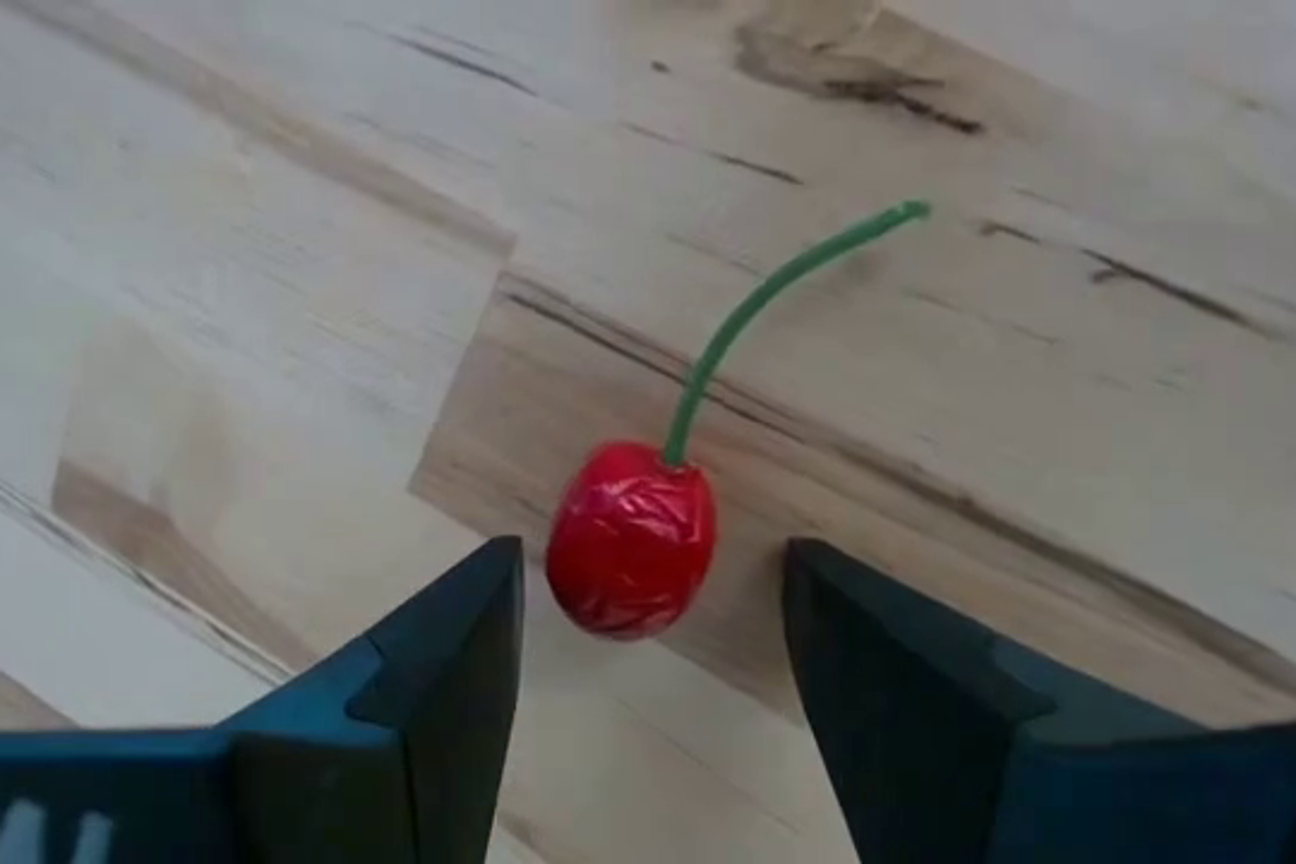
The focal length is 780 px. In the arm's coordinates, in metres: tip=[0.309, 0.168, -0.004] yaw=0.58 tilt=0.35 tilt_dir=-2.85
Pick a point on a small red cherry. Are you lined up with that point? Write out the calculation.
Small red cherry: pixel (630, 541)
Where the gripper would land: (660, 567)
Offset right in the image ≈ -0.002 m
Offset up in the image ≈ 0.008 m
Image right, in the arm's axes = (cos(yaw), sin(yaw)) = (cos(0.58), sin(0.58)) = (0.836, 0.548)
Image up, in the arm's axes = (-sin(yaw), cos(yaw)) = (-0.548, 0.836)
Move = offset right * image right + offset up * image up = -0.002 * (0.836, 0.548) + 0.008 * (-0.548, 0.836) = (-0.006, 0.006) m
New position = tip + move = (0.309, 0.168) + (-0.006, 0.006) = (0.303, 0.174) m
Length of the move = sqrt((-0.006)^2 + 0.006^2) = 0.008 m
Lined up (within 0.02 m)? 0.008 < 0.02, so yes
